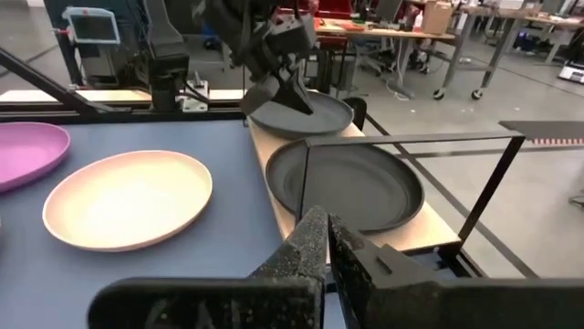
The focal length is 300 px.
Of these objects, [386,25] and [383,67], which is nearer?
[386,25]

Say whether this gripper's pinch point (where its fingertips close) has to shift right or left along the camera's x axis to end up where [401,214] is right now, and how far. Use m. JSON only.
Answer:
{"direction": "right", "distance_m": 0.113}

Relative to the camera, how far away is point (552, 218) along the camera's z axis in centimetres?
176.6

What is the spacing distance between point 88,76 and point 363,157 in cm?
271.3

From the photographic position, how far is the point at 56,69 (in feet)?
9.561

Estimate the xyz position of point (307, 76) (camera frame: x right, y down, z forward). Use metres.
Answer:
(0.133, -0.829, 2.705)

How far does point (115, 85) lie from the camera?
2.468 m

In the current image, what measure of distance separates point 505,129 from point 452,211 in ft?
4.723

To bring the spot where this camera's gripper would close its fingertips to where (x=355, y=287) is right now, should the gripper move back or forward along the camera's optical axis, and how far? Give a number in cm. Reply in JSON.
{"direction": "back", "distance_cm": 3.8}

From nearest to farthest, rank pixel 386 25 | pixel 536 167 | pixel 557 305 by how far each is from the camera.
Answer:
pixel 557 305 < pixel 536 167 < pixel 386 25

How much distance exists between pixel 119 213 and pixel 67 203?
0.205 ft

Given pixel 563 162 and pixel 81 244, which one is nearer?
pixel 81 244

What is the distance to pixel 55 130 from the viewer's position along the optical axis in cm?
48.6

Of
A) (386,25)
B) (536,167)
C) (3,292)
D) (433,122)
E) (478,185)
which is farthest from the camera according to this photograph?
(386,25)

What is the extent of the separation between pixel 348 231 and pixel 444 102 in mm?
3599

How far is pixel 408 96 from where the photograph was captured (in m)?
3.255

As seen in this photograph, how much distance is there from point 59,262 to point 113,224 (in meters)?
0.062

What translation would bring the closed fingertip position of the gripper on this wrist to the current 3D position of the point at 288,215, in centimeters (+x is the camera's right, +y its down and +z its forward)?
(-1.6, 3.5, 22.1)

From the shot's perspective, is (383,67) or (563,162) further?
(383,67)

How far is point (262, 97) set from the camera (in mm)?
371

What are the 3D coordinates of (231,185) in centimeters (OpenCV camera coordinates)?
(-9.3, 2.8, 44.1)

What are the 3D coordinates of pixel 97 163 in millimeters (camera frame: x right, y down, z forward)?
(-279, -5, 416)

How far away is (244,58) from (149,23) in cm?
23.8

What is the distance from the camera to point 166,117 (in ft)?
1.932

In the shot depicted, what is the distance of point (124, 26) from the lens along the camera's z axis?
2244 mm

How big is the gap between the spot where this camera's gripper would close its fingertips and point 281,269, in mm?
49

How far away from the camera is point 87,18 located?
79.40 inches
